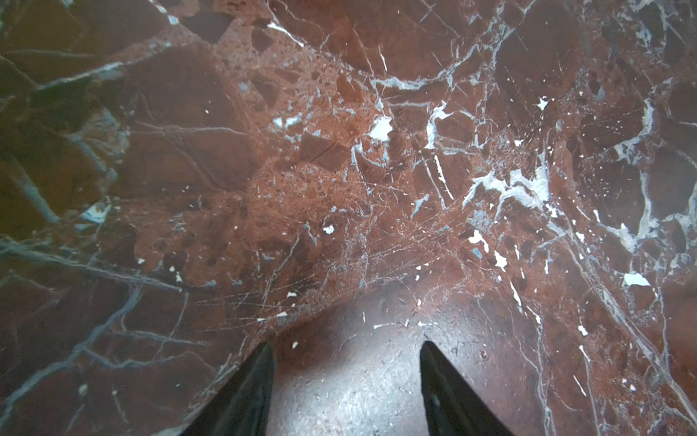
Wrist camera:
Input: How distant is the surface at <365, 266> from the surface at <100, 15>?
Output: about 214 mm
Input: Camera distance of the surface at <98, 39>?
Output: about 144 mm
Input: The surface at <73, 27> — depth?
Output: about 142 mm
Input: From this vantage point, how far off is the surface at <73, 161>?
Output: about 131 mm
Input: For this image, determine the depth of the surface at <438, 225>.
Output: about 172 mm
